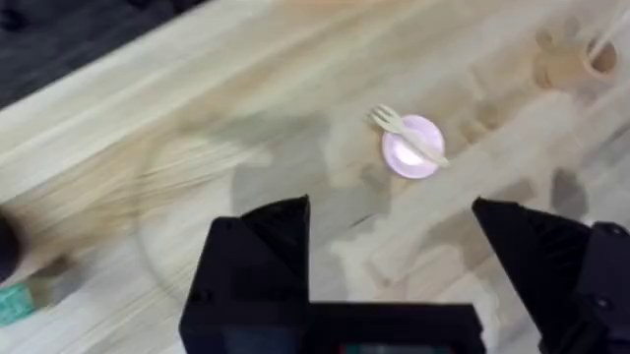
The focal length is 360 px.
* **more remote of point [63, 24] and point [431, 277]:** point [63, 24]
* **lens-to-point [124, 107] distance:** 41 cm
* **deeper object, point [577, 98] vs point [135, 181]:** point [577, 98]
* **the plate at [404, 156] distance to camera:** 46 cm
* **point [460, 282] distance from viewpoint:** 47 cm
